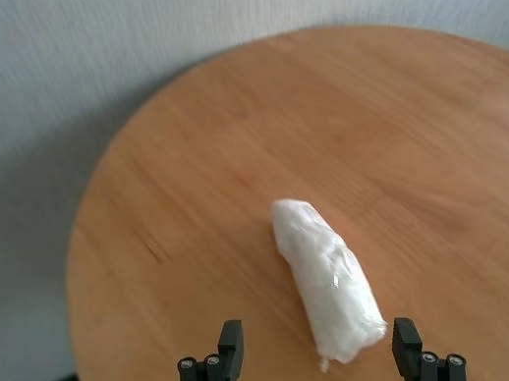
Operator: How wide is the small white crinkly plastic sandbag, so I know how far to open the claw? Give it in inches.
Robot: 2 inches
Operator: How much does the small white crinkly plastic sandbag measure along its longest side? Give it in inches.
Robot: 5 inches
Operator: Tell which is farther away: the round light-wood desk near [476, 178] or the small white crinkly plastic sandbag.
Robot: The round light-wood desk
